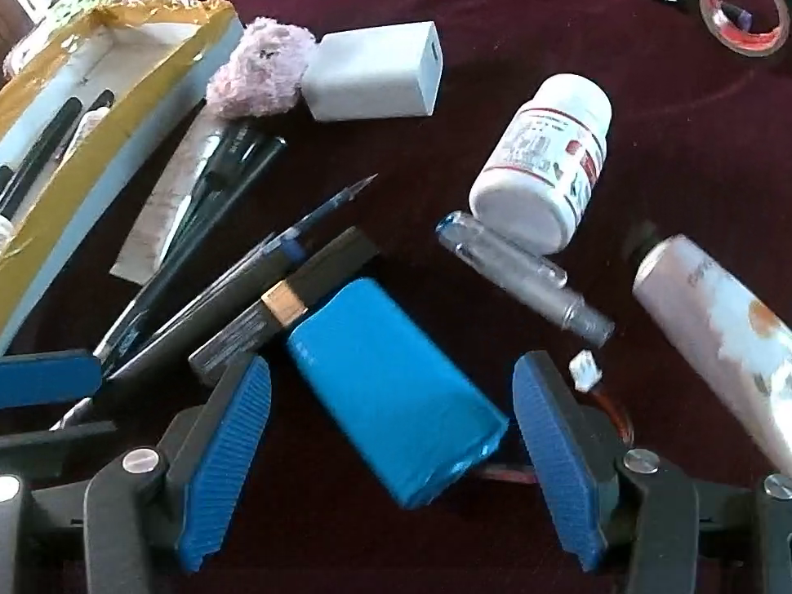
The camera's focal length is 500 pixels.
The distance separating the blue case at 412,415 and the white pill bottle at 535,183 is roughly 7.4 centimetres.
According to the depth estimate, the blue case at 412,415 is 12.7 centimetres from the camera.
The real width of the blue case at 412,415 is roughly 3.5 centimetres.
